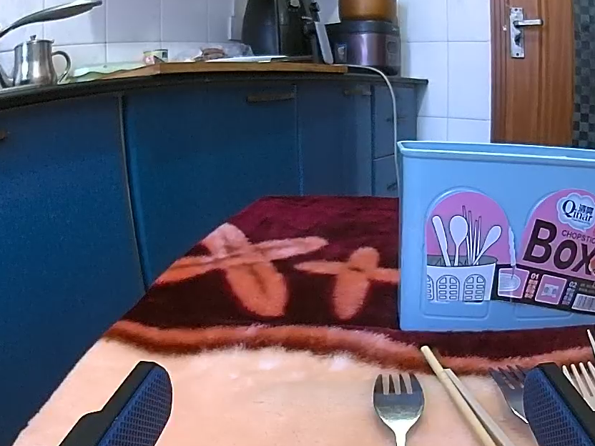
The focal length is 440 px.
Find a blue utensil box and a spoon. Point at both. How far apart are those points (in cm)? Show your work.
Blue utensil box: at (513, 237), depth: about 25.2 cm
Spoon: at (458, 227), depth: about 25.5 cm
Gap in the image plane: about 3.4 cm
Depth gap = 25.5 - 25.2 = 0.3 cm
Total distance = sqrt(gap in the image plane^2 + depth gap^2) = sqrt(3.4^2 + 0.3^2) = 3.4 cm
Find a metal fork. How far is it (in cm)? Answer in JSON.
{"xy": [398, 399], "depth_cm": 19.7}
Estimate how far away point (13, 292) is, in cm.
49.2
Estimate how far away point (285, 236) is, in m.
0.442
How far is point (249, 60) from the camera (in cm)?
99.4
